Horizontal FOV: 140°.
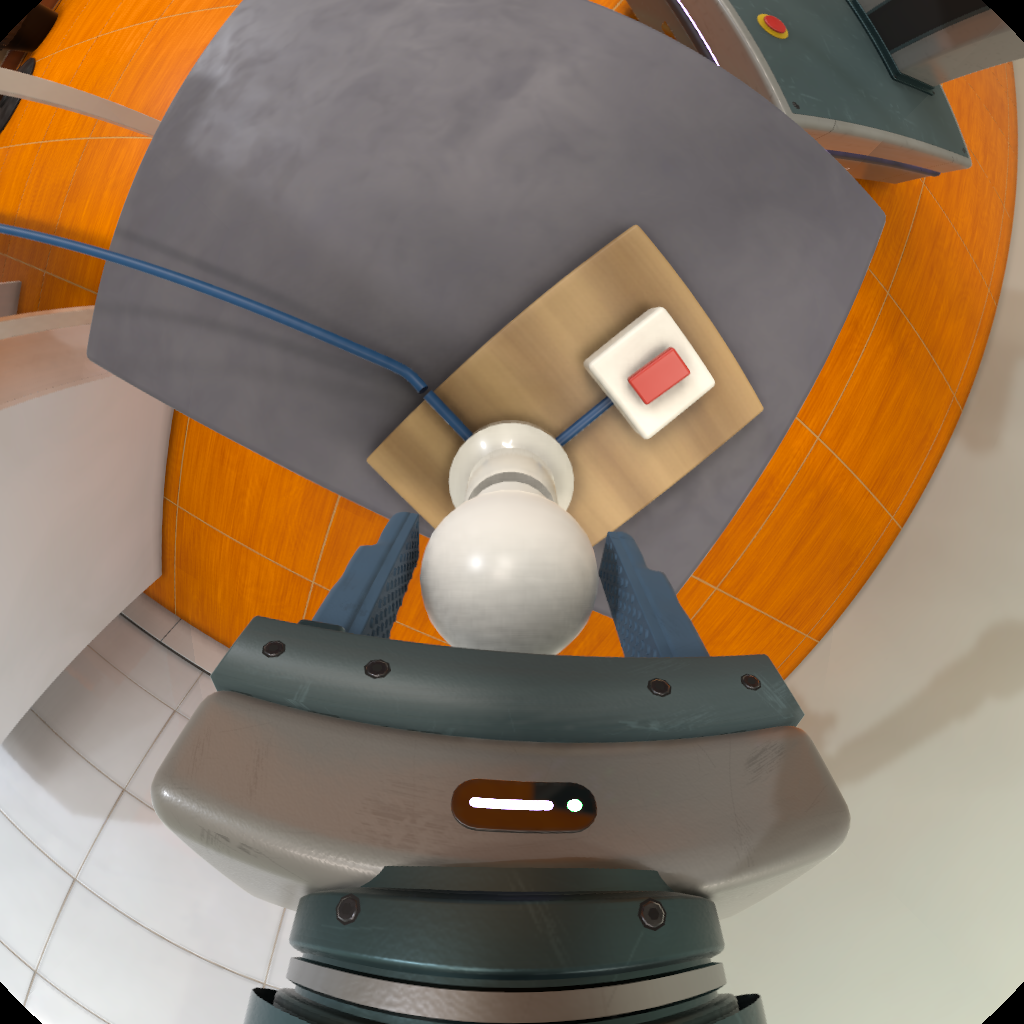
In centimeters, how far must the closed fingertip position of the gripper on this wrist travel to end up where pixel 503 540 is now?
4.9

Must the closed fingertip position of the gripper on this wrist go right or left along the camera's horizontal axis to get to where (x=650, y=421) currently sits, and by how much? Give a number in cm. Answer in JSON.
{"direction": "right", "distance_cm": 6.9}

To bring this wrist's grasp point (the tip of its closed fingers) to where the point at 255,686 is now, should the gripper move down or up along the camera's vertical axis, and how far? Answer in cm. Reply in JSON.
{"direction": "down", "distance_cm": 1.6}

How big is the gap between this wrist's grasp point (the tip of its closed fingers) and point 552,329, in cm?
11.4

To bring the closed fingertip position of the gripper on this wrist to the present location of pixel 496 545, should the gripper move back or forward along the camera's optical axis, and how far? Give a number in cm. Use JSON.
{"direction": "back", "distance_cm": 4.9}

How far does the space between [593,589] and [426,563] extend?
0.171 ft

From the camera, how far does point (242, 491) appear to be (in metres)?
0.74

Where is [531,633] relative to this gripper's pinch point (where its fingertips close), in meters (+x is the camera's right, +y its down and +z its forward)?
(0.006, 0.021, -0.050)

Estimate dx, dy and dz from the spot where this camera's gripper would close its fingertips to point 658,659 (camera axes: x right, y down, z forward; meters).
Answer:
(0.029, 0.016, -0.088)

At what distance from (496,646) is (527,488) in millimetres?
69

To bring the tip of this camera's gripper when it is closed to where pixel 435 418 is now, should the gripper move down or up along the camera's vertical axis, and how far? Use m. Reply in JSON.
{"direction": "up", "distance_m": 0.063}

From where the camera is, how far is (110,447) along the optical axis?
502mm

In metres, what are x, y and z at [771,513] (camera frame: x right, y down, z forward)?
(0.535, 0.003, 0.750)

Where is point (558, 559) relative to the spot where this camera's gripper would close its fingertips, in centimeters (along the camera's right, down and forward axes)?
(1.3, 0.0, -4.8)

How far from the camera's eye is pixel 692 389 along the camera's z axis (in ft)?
0.63

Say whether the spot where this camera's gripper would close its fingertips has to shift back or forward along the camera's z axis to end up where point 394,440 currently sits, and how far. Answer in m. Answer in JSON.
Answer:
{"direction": "forward", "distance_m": 0.061}

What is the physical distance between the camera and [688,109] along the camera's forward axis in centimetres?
15.3

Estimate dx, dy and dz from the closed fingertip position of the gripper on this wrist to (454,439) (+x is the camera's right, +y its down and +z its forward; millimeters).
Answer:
(-31, -52, 61)

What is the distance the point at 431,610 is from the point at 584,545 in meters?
0.05

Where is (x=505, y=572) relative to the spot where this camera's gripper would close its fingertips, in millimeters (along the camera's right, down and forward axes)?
(-2, 3, -52)
